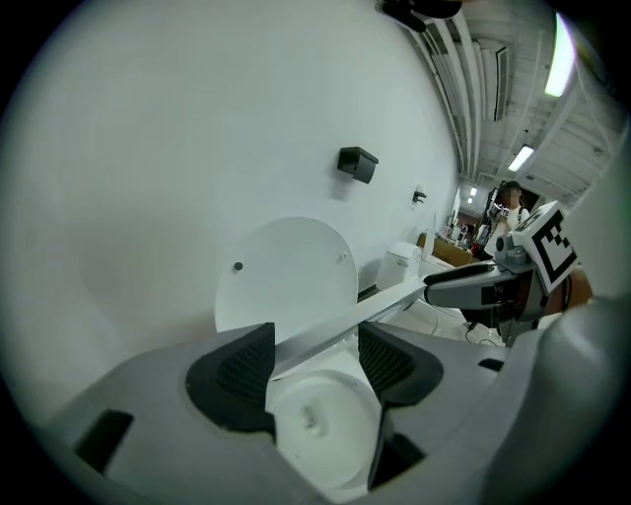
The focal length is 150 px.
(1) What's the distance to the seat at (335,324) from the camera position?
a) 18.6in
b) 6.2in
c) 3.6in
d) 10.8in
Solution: c
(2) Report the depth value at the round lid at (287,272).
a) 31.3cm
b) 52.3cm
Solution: a
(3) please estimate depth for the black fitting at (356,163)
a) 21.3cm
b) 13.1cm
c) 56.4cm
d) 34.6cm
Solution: c
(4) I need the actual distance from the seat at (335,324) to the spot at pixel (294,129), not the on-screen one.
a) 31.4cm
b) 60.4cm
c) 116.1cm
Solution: b
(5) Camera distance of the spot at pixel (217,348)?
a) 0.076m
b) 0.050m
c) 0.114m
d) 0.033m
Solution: b
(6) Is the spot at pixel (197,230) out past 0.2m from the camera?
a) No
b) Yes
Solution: b
